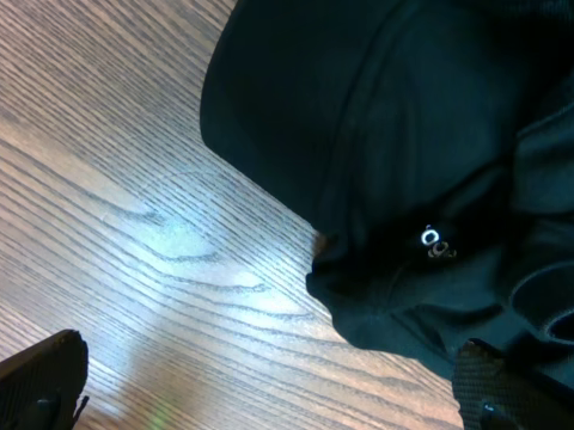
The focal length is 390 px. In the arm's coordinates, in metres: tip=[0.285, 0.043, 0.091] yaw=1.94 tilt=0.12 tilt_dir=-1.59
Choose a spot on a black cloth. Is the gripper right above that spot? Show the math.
Black cloth: at (416, 114)
Where the gripper would land: (294, 206)
Offset right in the image ≈ 0.048 m
Offset up in the image ≈ 0.046 m
Image right, in the arm's axes = (cos(yaw), sin(yaw)) = (cos(1.94), sin(1.94)) = (-0.361, 0.933)
Image up, in the arm's axes = (-sin(yaw), cos(yaw)) = (-0.933, -0.361)
Move = offset right × image right + offset up × image up = 0.048 × (-0.361, 0.933) + 0.046 × (-0.933, -0.361) = (-0.060, 0.028) m
New position = tip + move = (0.285, 0.043) + (-0.060, 0.028) = (0.225, 0.071) m
Length of the move = √((-0.060)² + 0.028²) = 0.066 m
Lined up (within 0.02 m)? 0.066 ≥ 0.02, so no
